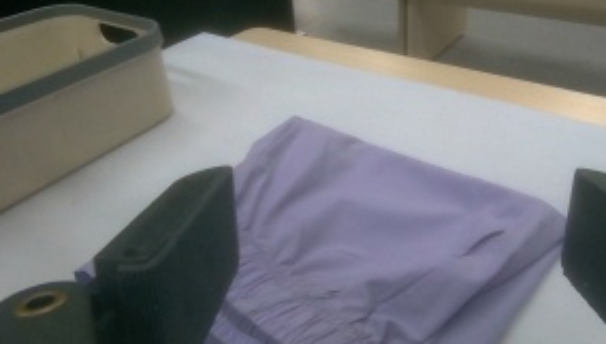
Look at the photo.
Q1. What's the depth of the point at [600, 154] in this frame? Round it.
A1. 35 cm

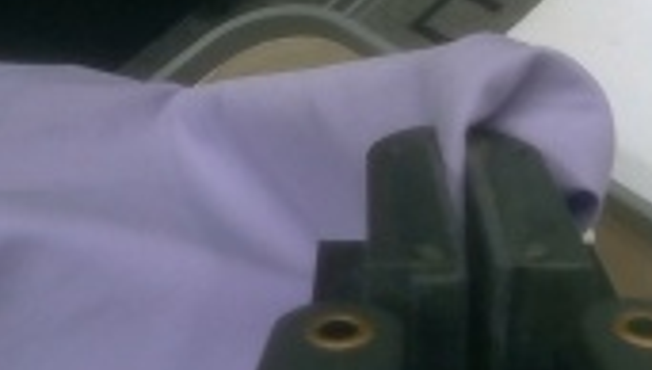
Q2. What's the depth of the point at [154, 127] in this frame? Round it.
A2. 18 cm

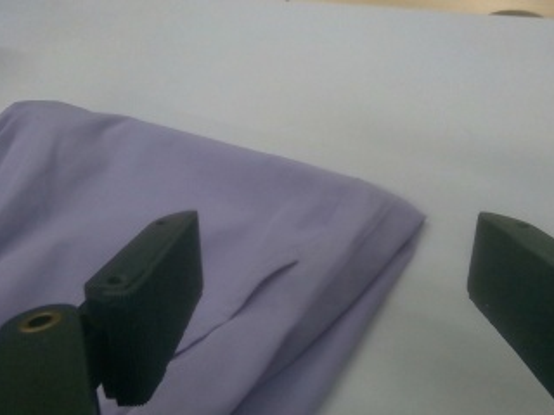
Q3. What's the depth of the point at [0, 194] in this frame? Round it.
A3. 19 cm

